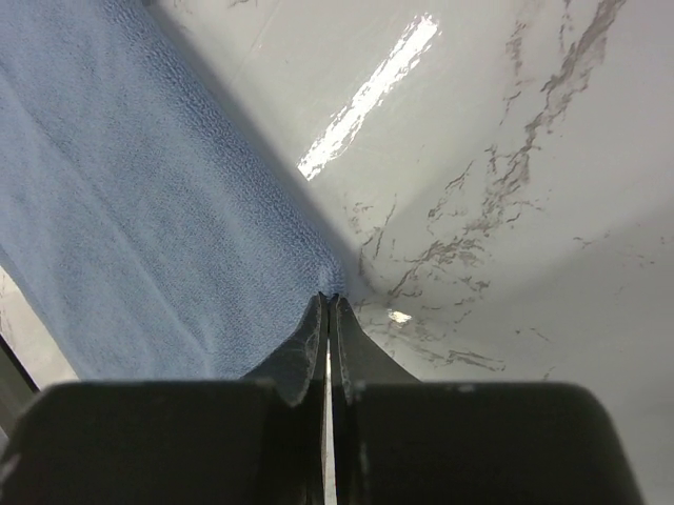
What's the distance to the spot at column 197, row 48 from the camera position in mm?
159 mm
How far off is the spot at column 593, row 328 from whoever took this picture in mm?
121 mm
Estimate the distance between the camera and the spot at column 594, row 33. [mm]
100 mm
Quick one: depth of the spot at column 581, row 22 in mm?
100 mm
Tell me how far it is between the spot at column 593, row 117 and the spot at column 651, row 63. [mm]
15 mm
